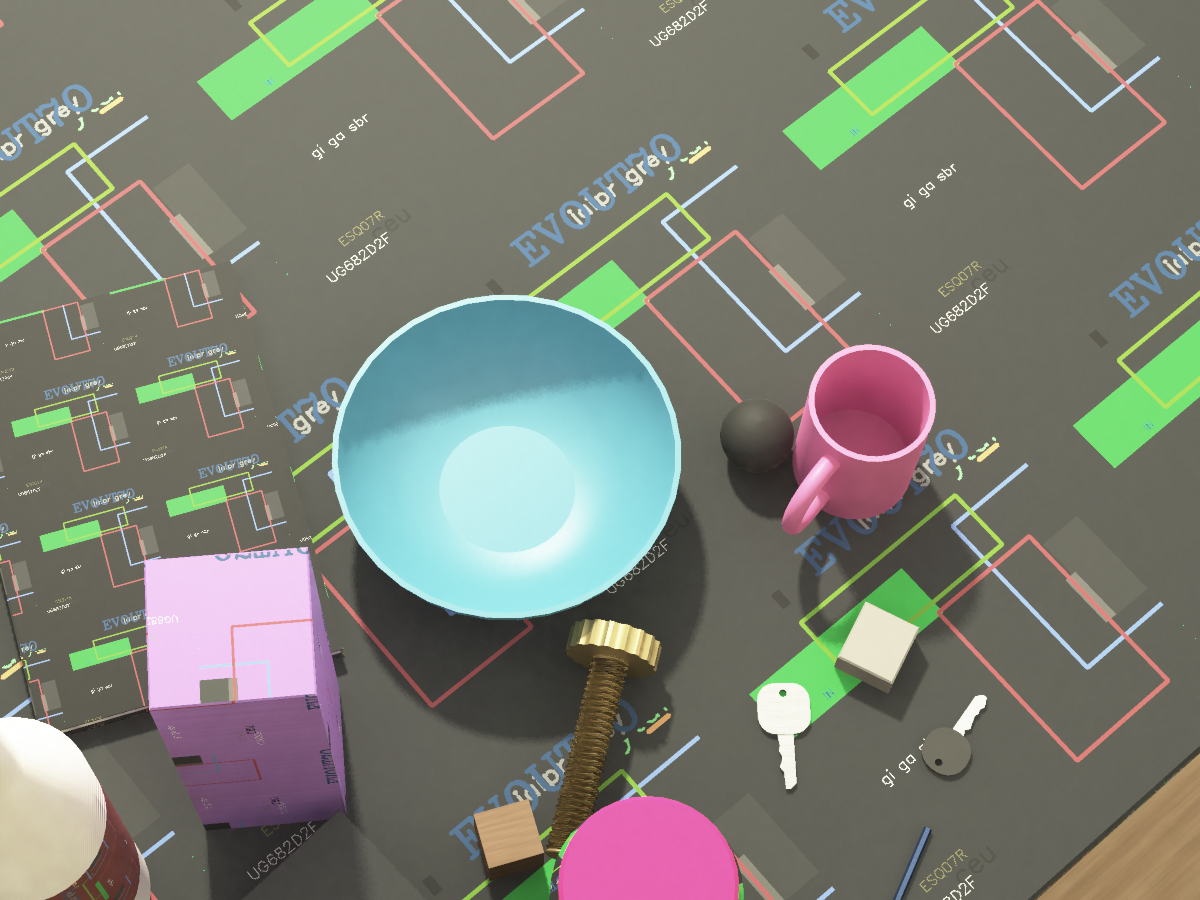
Operator: Depth reading at the ball at (757, 435)? Tell me briefly.
Robot: About 1.35 meters.
Operator: Compare the box at (245, 686) with the surface at (461, 493): which one is closer to the camera? Tell me briefly.
Robot: The box at (245, 686) is closer.
Operator: What's the camera depth reading for the key at (784, 721)? Tell me briefly.
Robot: Somewhere near 1.33 meters.
Operator: What's the camera depth reading for the surface at (267, 633)? Tell me briefly.
Robot: Maybe 1.12 meters.
